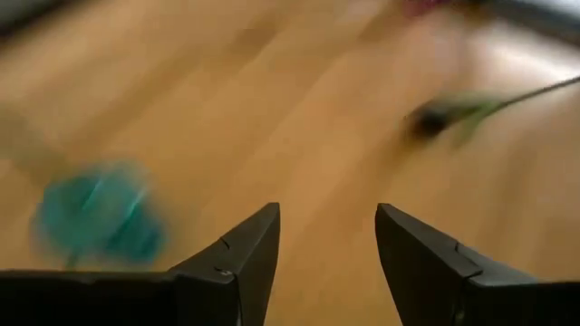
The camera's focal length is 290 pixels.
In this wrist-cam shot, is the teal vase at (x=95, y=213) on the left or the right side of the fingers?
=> left
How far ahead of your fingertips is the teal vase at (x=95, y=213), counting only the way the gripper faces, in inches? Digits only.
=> 3.0
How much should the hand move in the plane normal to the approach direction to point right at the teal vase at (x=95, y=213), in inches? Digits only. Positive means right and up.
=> (-5.7, -1.7)
